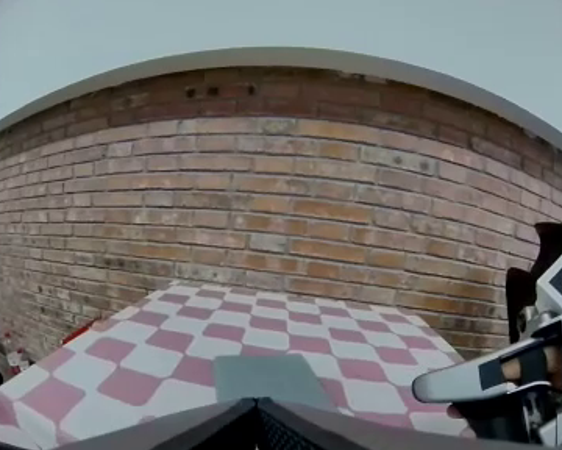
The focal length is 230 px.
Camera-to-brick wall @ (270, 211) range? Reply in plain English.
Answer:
The brick wall @ (270, 211) has a depth from the camera of 71.5 centimeters.
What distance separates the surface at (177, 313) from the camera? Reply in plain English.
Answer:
The distance from the camera to the surface at (177, 313) is 48.8 centimeters.
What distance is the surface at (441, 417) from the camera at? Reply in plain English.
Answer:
The surface at (441, 417) lies at roughly 23.5 centimeters from the camera.
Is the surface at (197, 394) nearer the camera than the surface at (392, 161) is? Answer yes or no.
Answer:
Yes.
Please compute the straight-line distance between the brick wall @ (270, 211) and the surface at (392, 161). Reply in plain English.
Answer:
The actual distance between the brick wall @ (270, 211) and the surface at (392, 161) is close to 39.3 centimeters.
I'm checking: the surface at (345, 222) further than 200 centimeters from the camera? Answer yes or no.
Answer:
No.
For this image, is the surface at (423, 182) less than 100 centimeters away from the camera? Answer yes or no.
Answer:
Yes.
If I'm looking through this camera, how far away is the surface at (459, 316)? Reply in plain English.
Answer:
From where the picture was taken, the surface at (459, 316) is about 68.6 centimeters away.
